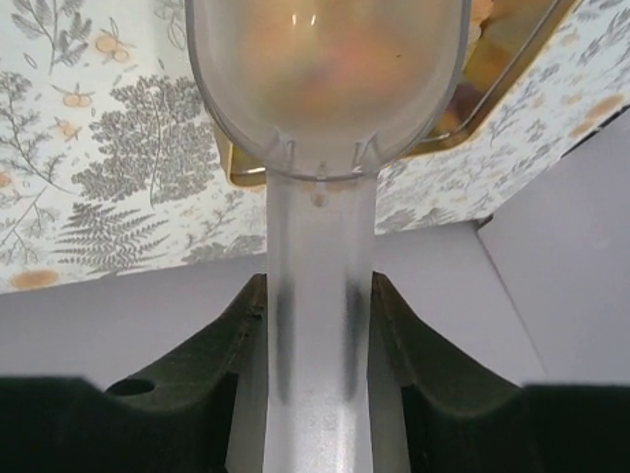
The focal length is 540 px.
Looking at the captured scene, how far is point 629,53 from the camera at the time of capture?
18.29 inches

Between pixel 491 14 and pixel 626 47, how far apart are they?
200mm

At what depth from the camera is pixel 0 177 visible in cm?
34.9

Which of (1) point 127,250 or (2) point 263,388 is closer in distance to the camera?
(2) point 263,388

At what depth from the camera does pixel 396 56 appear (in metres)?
0.101

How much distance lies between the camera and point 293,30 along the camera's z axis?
9.7cm

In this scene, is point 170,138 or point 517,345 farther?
point 517,345

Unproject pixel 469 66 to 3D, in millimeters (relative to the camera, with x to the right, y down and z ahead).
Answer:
(110, -121, 372)

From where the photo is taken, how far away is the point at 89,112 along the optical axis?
321 mm

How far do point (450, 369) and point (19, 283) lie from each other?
510 millimetres

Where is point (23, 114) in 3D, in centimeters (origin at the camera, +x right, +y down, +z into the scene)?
(-16.6, -7.0, 30.4)

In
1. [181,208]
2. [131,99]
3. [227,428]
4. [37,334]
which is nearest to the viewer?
[227,428]

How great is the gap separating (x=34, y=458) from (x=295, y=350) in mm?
92

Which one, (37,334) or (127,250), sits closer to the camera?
(127,250)

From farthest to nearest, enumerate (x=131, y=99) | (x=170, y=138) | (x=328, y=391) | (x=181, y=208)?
1. (x=181, y=208)
2. (x=170, y=138)
3. (x=131, y=99)
4. (x=328, y=391)

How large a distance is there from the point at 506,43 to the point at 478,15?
25 millimetres

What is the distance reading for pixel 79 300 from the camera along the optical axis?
1.870 feet

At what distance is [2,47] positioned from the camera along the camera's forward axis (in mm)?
258

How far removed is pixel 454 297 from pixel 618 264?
0.213m

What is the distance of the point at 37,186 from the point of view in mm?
371

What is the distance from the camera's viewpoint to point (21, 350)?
533 millimetres

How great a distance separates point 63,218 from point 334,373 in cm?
35.9

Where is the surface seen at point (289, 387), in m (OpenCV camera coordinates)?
(-0.006, 0.034, 0.124)
